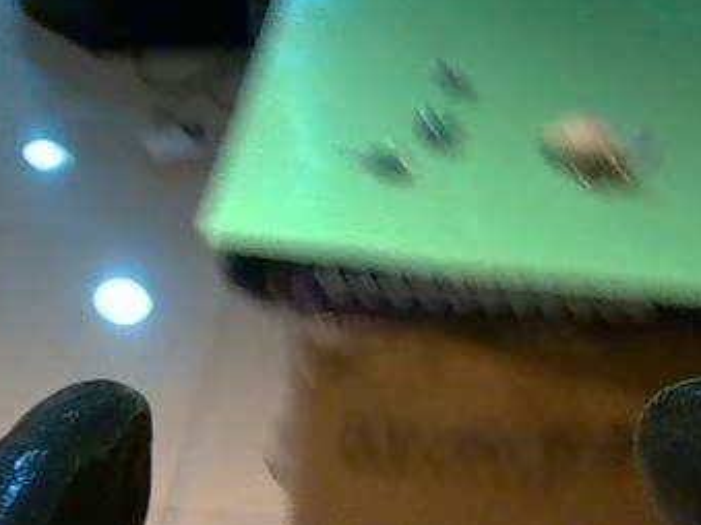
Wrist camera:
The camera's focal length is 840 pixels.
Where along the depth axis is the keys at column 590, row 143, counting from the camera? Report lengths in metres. It's roughly 0.563 metres from the lens.
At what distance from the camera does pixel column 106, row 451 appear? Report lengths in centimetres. It's about 8.4 centimetres away.
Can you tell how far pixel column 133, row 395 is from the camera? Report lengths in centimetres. 9.7 centimetres, roughly.
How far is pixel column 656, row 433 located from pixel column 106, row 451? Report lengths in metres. Around 0.064 metres.
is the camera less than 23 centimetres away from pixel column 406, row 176 Nope
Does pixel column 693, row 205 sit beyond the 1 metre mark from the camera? Nope
